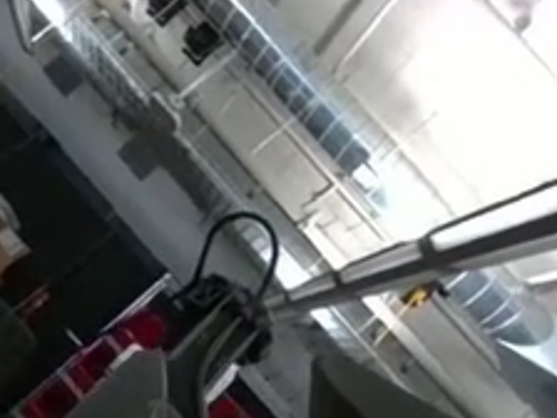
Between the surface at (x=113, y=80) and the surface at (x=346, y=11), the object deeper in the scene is the surface at (x=113, y=80).
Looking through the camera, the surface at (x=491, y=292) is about 3.7 meters away.
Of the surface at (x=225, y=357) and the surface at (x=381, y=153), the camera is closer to the surface at (x=225, y=357).
